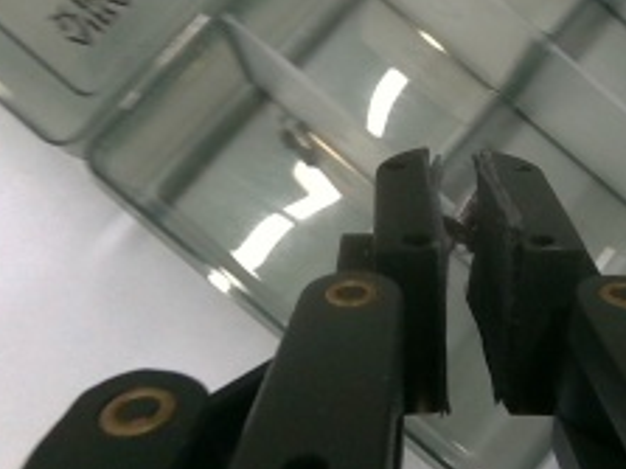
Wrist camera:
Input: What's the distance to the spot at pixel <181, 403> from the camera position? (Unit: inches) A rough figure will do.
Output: 3 inches
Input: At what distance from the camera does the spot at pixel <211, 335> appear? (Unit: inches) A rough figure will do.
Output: 7 inches
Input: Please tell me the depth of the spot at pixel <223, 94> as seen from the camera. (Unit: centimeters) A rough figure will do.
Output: 20 centimeters
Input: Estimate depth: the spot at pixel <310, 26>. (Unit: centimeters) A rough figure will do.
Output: 20 centimeters
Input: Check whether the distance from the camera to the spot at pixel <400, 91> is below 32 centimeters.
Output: yes
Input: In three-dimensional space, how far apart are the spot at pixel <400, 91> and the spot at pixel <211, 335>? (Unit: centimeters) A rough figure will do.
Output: 9 centimeters
